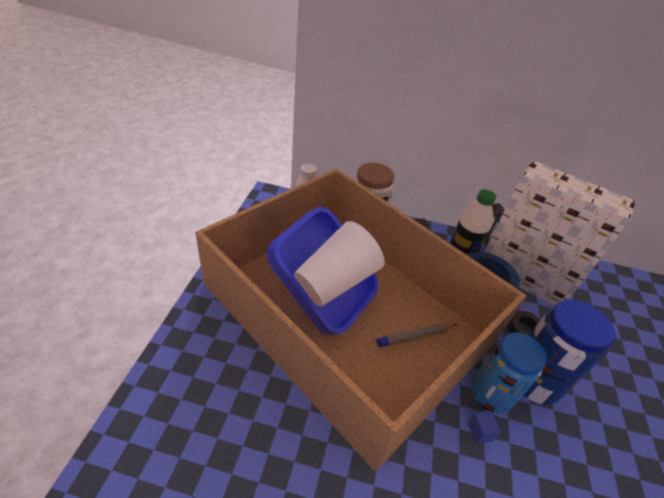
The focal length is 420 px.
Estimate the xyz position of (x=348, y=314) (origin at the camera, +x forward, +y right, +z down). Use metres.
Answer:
(0.689, 0.026, 0.108)

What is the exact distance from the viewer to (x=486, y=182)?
1.147 m

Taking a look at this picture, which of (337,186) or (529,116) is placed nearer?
(337,186)

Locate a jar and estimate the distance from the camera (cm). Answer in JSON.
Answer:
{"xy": [569, 348], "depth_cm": 53.3}

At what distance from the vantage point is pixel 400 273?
0.781 metres

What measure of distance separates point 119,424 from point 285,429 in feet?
0.696

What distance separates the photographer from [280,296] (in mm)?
713

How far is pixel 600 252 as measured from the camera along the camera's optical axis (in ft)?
2.184

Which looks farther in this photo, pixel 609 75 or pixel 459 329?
pixel 609 75

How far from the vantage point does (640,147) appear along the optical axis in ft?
3.259

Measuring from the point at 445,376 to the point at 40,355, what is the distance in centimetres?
162.7

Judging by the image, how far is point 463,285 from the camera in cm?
68.3

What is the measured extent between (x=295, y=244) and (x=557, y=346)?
393mm

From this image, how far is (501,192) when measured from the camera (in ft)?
3.796

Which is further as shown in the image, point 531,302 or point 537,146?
point 537,146

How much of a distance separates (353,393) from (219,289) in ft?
0.974

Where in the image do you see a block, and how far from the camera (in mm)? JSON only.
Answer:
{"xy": [483, 426], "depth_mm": 556}

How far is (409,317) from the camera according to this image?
0.708m

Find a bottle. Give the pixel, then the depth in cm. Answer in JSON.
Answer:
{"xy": [474, 223], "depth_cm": 73.4}

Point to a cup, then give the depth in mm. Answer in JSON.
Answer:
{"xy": [340, 264], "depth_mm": 593}

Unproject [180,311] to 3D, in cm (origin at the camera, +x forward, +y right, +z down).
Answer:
(67.4, -24.4, 10.1)
